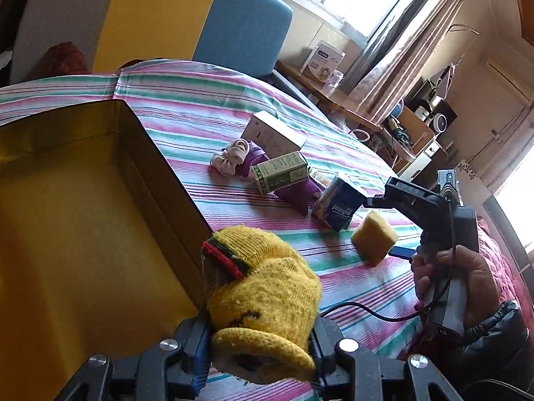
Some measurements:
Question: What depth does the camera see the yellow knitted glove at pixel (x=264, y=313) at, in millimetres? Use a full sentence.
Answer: The yellow knitted glove at pixel (x=264, y=313) lies at roughly 81 mm from the camera.

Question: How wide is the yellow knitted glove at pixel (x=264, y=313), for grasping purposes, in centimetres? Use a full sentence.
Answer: The span of the yellow knitted glove at pixel (x=264, y=313) from edge to edge is 4 cm.

